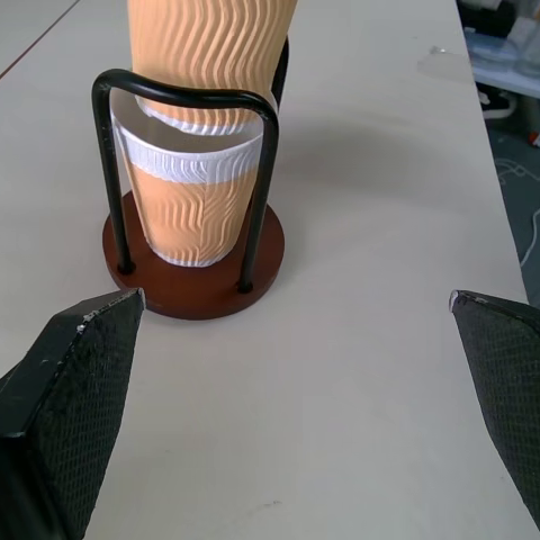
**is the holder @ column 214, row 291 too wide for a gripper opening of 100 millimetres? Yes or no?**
No.

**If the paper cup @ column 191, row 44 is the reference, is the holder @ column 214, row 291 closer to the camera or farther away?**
farther

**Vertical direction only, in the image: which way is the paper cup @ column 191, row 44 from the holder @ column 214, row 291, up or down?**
up

